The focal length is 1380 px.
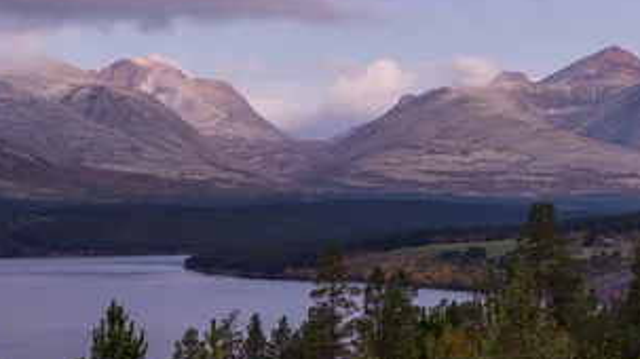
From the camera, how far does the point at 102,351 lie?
6479 centimetres

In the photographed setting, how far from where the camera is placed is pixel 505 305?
64970 millimetres

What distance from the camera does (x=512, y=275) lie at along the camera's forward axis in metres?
75.3

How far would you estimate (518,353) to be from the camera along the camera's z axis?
61924mm

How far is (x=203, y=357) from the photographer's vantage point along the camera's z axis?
6671 cm

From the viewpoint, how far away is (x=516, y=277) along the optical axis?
229ft

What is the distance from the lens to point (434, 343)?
207 feet
